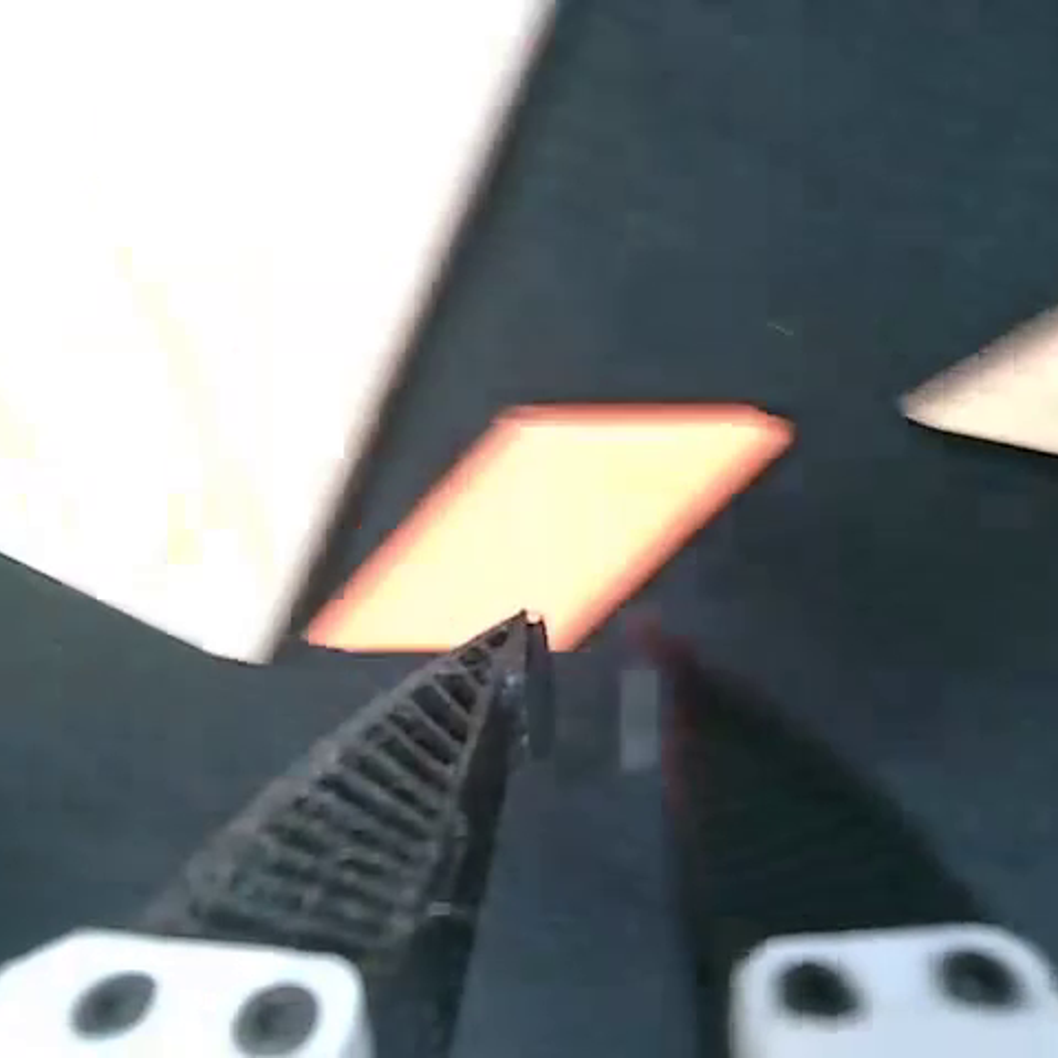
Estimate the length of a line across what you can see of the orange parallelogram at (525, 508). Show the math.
Actual span ≈ 3.4 cm
Opposite edges: (470, 449), (618, 606)
Span in pixels = sqrt((618 - 470)^2 + (606 - 449)^2) = 216 px
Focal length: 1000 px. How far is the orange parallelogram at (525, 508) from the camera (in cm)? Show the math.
Distance = focal length * actual span / span in pixels = 1000 * 3.4 / 216 = 15.7 cm
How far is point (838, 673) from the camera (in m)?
0.164
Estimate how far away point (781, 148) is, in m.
0.135
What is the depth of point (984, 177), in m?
0.137
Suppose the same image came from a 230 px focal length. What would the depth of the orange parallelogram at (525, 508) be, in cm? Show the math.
Distance = focal length * actual span / span in pixels = 230 * 3.4 / 216 = 3.6 cm
